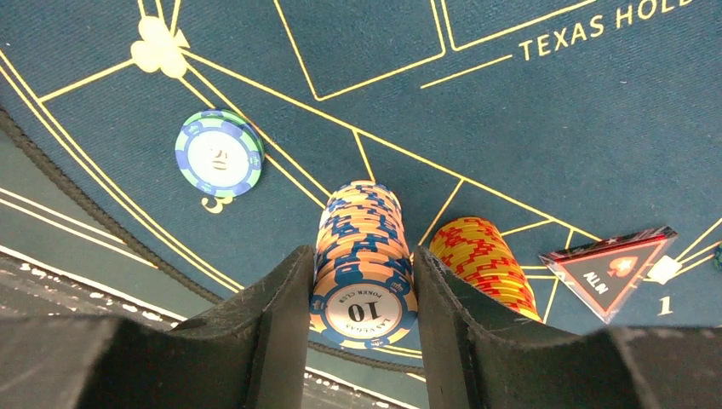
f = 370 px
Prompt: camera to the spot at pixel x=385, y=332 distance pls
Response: 13.9cm.

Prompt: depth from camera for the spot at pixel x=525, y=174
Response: 18.7cm.

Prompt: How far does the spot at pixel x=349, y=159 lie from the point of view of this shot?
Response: 18.1cm.

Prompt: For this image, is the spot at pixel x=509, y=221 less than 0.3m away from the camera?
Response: Yes.

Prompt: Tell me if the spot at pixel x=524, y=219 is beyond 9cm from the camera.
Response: Yes.

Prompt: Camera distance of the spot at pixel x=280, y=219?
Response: 19.8cm.

